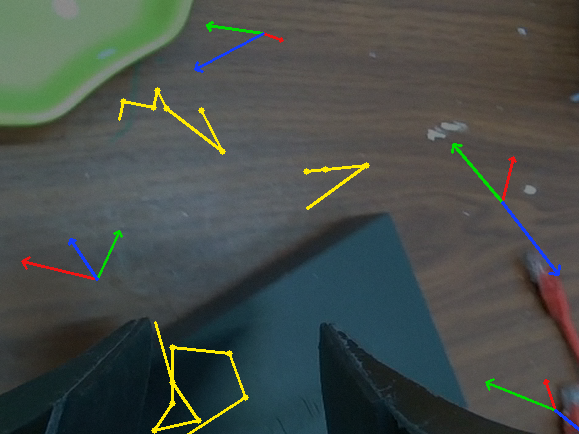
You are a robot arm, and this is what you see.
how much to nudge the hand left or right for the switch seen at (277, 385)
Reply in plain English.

Estimate: 1.4 cm to the right.

